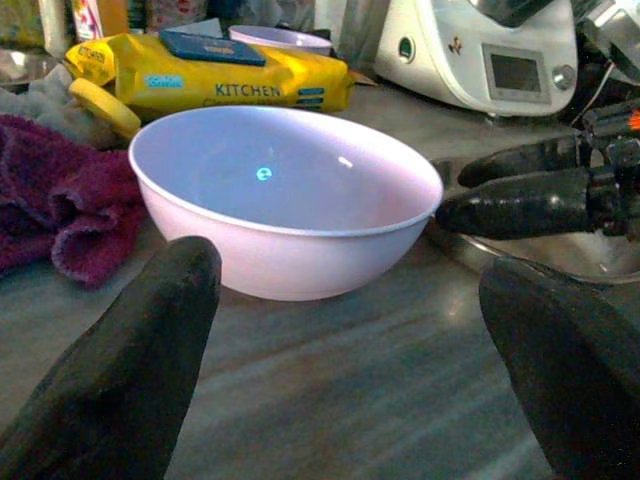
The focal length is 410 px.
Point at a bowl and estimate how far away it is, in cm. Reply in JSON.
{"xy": [285, 201], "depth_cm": 23.8}
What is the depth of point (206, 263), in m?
0.089
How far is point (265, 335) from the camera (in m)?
0.174
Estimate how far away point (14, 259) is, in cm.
17.2
